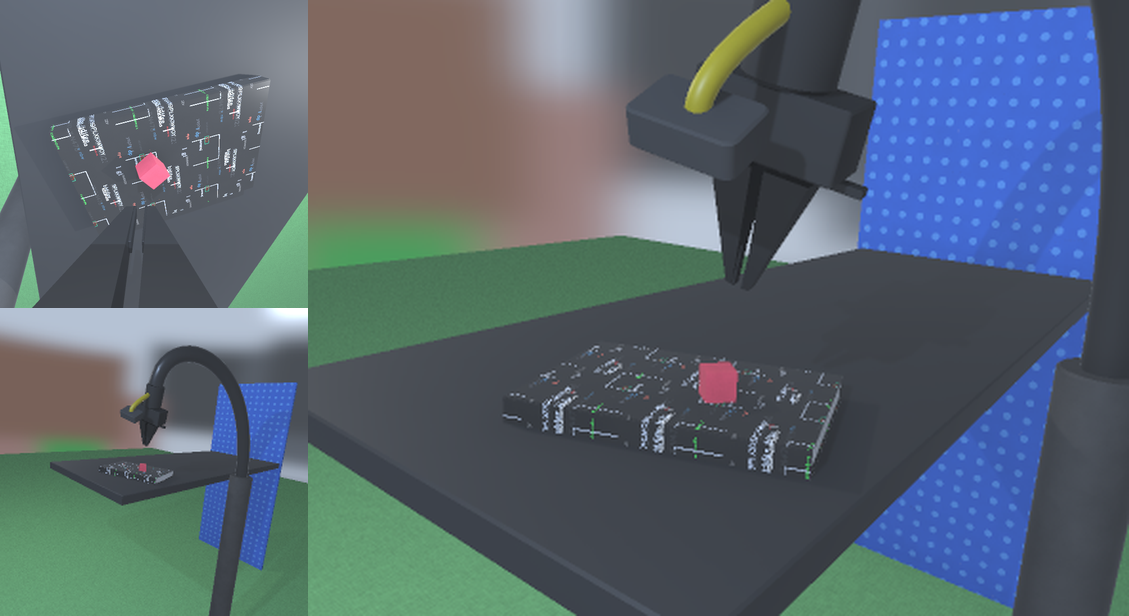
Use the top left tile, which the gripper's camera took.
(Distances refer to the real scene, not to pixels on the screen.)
A straight line from the point at x=116, y=155 to the point at x=135, y=184 would be 1.9 in long.
Of the point at x=129, y=62 and the book seen at x=179, y=136, the one nearer the lens is the point at x=129, y=62.
The depth of the point at x=116, y=155 is 8.9 in.
